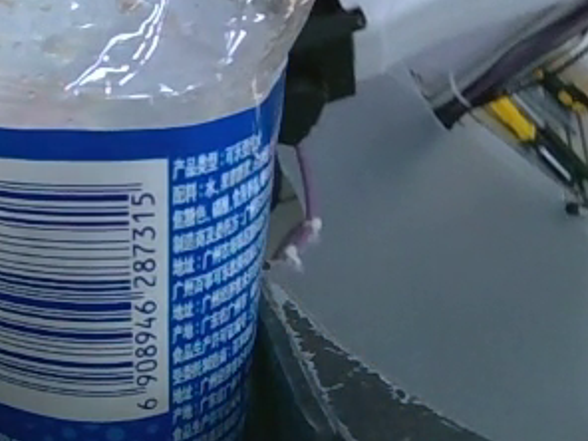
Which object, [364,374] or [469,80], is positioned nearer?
[364,374]

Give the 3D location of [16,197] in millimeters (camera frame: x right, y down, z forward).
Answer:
(-29, -2, 86)

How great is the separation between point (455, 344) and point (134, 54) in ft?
1.96

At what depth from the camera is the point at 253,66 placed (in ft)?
0.30

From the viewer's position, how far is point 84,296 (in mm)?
92

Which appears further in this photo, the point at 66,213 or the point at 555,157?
the point at 555,157

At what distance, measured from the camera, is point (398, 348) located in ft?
1.98

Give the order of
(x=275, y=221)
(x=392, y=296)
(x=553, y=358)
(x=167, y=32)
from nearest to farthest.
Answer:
(x=167, y=32) < (x=275, y=221) < (x=392, y=296) < (x=553, y=358)

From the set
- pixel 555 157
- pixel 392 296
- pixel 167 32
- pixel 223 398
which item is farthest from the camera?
pixel 555 157

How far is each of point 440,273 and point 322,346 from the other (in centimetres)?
59.3

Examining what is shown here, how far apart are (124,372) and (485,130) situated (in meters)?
0.83

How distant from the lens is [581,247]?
2.951 ft

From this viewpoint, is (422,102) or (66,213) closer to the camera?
(66,213)

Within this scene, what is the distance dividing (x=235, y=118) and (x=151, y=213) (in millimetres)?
13

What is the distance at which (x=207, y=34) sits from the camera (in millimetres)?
88

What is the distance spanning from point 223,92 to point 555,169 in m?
0.90

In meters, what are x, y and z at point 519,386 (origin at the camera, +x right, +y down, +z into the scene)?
(0.165, 0.123, 0.688)

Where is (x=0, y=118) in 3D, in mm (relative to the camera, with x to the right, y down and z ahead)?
(-30, -10, 83)

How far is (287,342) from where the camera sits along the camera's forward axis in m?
0.11

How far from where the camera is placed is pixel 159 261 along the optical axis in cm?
9.3

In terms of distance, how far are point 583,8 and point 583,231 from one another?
26.3 cm

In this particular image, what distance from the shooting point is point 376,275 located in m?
0.63

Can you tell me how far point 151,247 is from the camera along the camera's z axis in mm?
92
